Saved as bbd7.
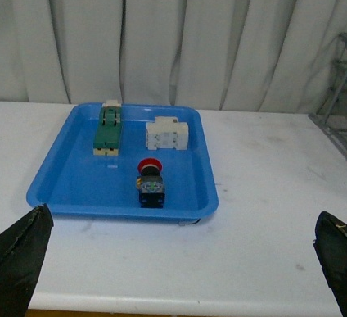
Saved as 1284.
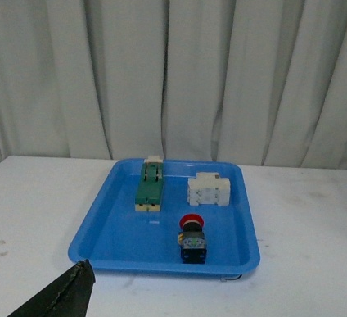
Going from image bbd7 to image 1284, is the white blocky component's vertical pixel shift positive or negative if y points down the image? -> positive
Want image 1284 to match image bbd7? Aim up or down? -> down
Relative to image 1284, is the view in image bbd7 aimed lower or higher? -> lower
